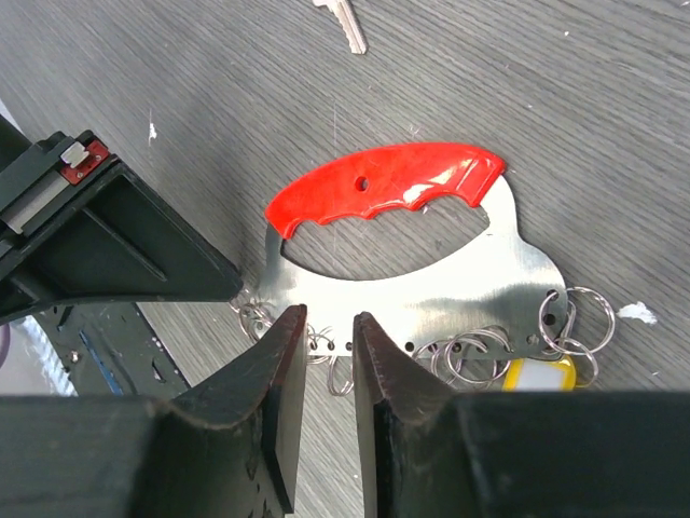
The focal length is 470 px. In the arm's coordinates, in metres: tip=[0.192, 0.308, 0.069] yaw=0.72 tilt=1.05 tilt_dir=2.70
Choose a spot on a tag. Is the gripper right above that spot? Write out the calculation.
Tag: at (532, 377)
Going straight down, the gripper lands at: (406, 312)
Gap right in the image ≈ 0.050 m
Gap up in the image ≈ -0.021 m
Image right, in the arm's axes = (cos(yaw), sin(yaw)) = (cos(0.72), sin(0.72)) = (0.752, 0.659)
Image up, in the arm's axes = (-sin(yaw), cos(yaw)) = (-0.659, 0.752)
Move = gap right × image right + gap up × image up = 0.050 × (0.752, 0.659) + (-0.021) × (-0.659, 0.752) = (0.051, 0.017) m
Goal = tip + move = (0.192, 0.308) + (0.051, 0.017) = (0.243, 0.325) m
Distance to move = √(0.051² + 0.017²) = 0.054 m
Lined up (within 0.02 m)? 0.054 ≥ 0.02, so no
